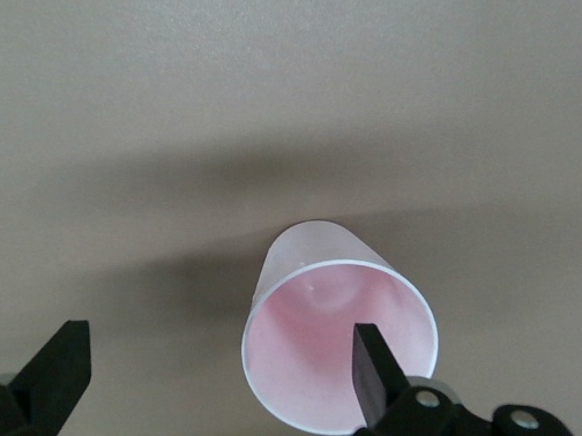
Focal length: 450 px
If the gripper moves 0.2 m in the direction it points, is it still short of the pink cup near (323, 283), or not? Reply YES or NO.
NO
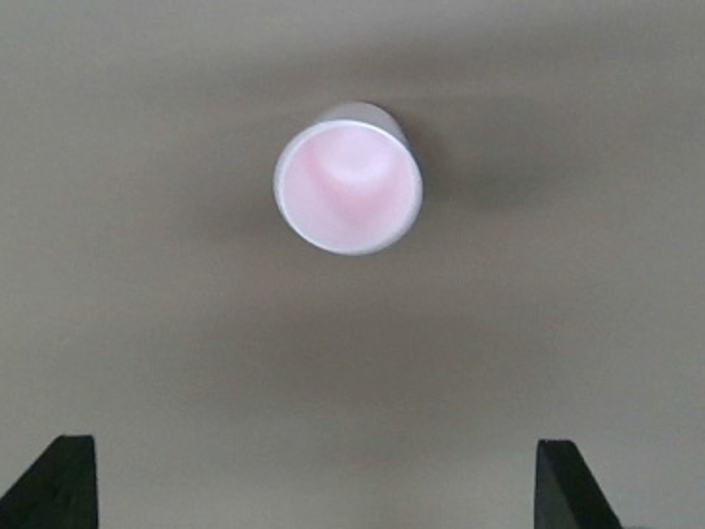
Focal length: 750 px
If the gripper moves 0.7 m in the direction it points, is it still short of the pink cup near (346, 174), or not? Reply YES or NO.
NO
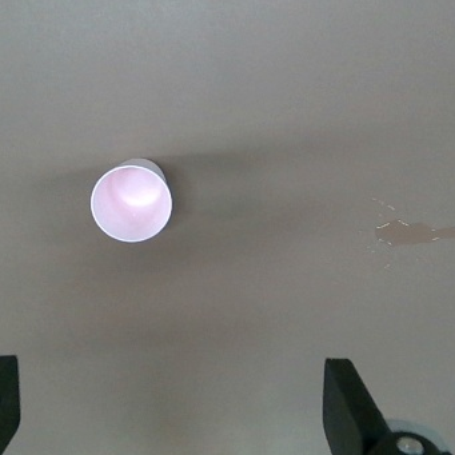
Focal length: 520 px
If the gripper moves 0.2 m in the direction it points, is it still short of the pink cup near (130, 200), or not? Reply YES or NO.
YES
